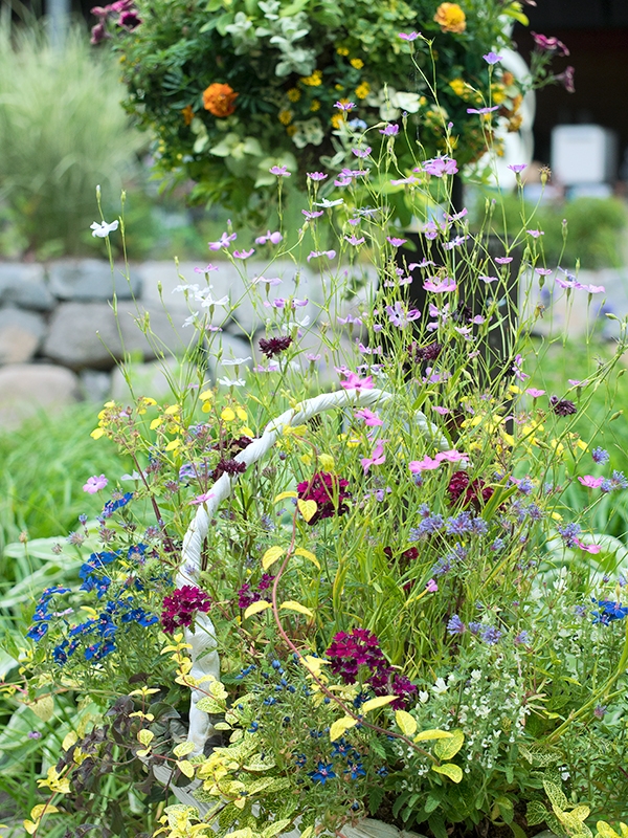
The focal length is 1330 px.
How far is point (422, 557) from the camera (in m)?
1.48
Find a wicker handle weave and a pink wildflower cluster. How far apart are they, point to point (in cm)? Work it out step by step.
Wicker handle weave: at (214, 502), depth ≈ 141.4 cm
Pink wildflower cluster: at (373, 661), depth ≈ 129.9 cm
Offset in the image plane ≈ 22.1 cm
Depth offset = 141.4 - 129.9 = 11.5 cm
Distance = sqrt(offset in the image plane^2 + depth offset^2) = sqrt(22.1^2 + 11.5^2) = 24.9 cm
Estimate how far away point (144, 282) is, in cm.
438.9
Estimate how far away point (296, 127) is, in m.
2.23
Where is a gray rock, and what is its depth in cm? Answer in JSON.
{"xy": [105, 334], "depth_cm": 417.7}
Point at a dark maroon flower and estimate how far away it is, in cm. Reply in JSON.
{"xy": [324, 494], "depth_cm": 139.0}
